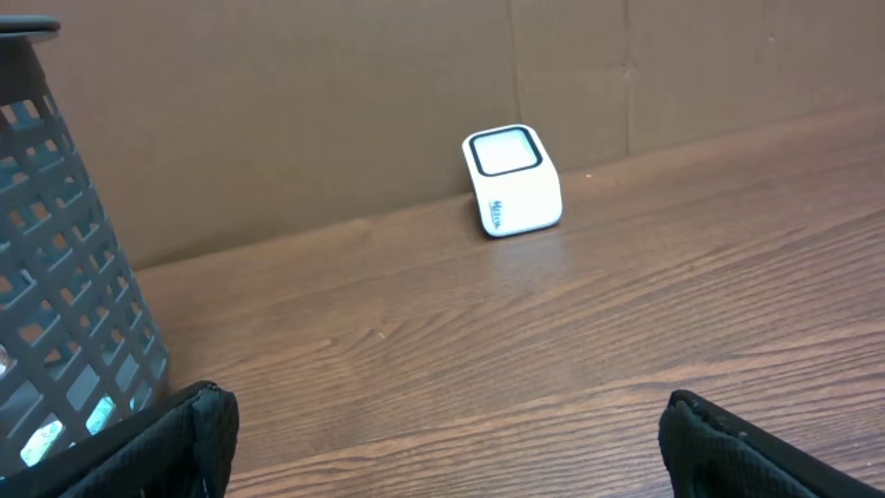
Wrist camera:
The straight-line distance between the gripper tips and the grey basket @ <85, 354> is 26.6 centimetres.
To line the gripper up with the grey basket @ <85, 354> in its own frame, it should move 20.8 centimetres to the left and 9.6 centimetres down.
